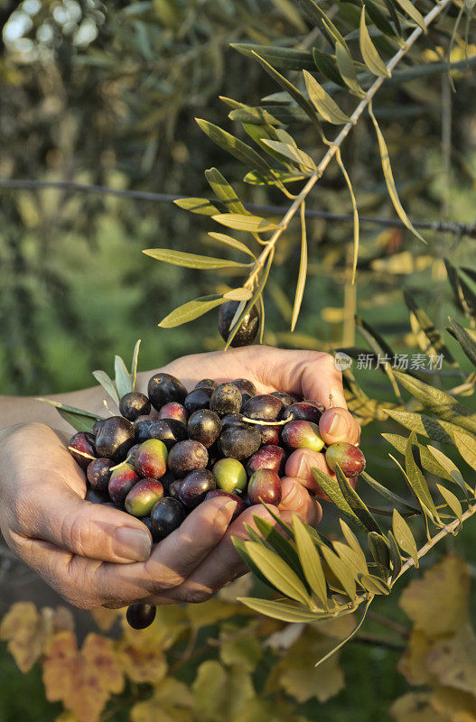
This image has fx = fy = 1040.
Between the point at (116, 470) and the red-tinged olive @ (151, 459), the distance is 0.02 metres.
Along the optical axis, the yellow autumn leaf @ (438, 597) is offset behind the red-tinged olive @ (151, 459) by 0.11 metres.
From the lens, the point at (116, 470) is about 0.55 metres away.
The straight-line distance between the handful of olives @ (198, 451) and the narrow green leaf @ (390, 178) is 0.17 metres.
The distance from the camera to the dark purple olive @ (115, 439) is 0.55 metres.
